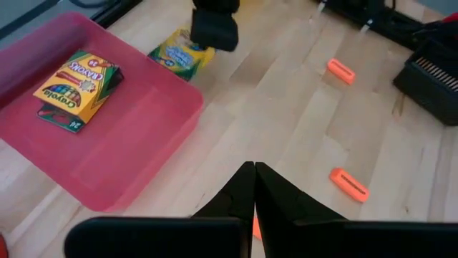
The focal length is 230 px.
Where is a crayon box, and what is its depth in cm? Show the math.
Position in the image: (76, 87)
Edges: (48, 120), (108, 60)
Size in the image = √((108 − 48)² + (120 − 60)²) = 85 px
Real size ≈ 12.2 cm
Distance from the camera = focal length × real size ÷ size in the image = 230 × 12.2 ÷ 85 = 33.0 cm
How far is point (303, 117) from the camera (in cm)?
39.3
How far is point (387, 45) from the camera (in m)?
0.498
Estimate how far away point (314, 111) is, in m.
0.402
